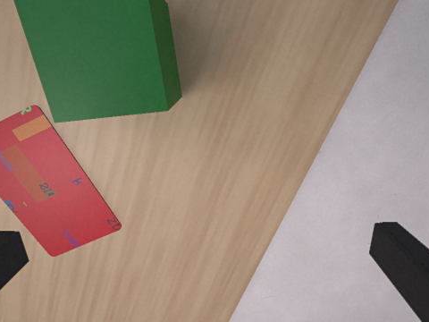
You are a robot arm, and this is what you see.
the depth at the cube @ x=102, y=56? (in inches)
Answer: 3.8
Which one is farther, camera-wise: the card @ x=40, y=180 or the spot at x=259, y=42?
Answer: card @ x=40, y=180
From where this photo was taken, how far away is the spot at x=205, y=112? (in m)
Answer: 0.146
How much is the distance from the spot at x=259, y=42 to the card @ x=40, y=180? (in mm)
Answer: 146
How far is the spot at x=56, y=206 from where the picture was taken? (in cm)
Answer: 16.6
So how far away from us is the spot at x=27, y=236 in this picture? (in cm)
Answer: 17.5
